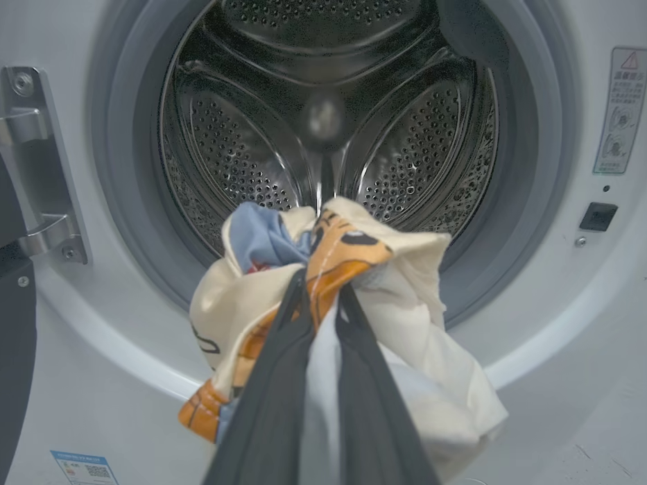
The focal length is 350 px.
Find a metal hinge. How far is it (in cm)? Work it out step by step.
Position in the image: (19, 132)
Opposite edges: (5, 67), (47, 252)
Apparent span = sqrt((47 - 5)^2 + (252 - 67)^2) = 190 px
Actual span ≈ 11.8 cm
Depth = focal length * actual span / apparent span = 350 * 11.8 / 190 = 21.7 cm
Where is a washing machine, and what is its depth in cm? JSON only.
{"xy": [546, 129], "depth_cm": 21.9}
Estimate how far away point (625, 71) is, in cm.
20.4
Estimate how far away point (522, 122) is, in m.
0.235
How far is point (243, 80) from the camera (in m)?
0.529
